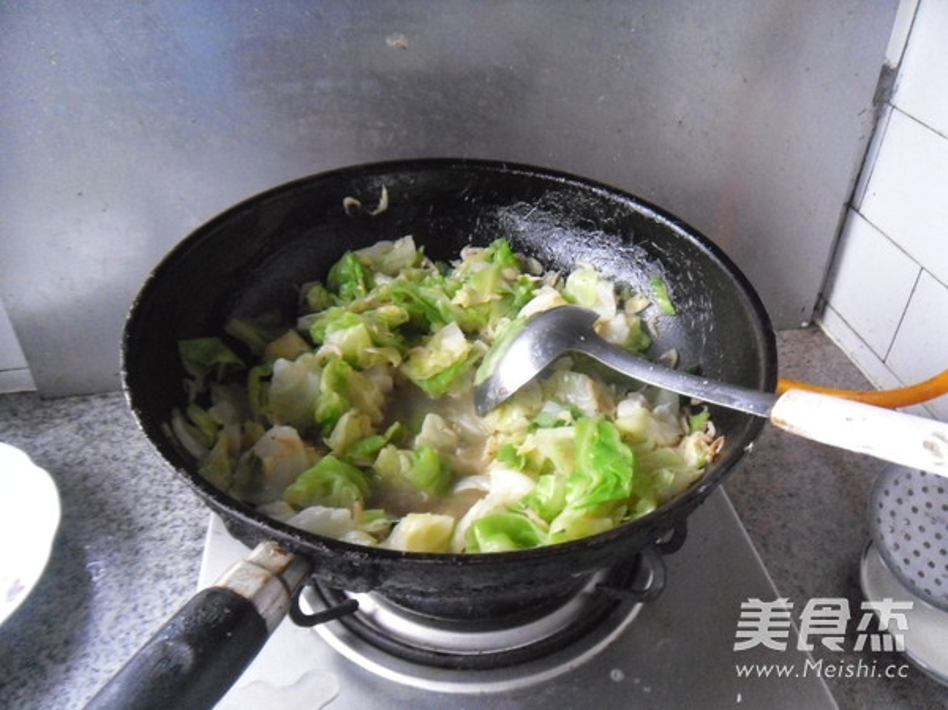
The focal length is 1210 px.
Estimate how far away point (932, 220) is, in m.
0.672
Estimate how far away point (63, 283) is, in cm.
70.6
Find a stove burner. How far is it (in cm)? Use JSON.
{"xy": [487, 639], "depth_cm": 57.1}
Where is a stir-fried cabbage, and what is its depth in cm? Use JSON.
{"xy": [416, 422], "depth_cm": 62.7}
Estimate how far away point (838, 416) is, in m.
0.471
